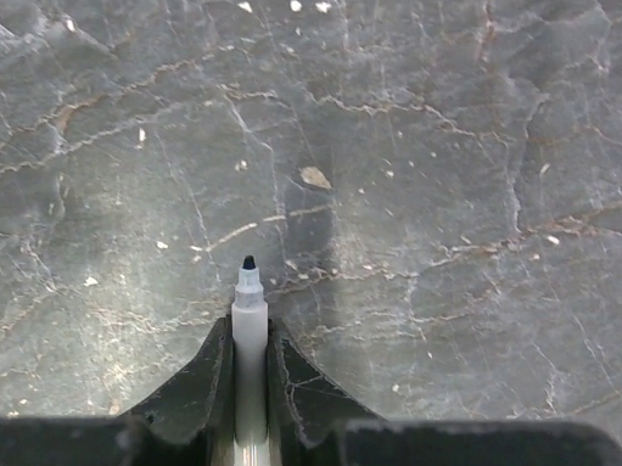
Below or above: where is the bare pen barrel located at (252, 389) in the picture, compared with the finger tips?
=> below
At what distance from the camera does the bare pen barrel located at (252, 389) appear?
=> ~13.0 cm
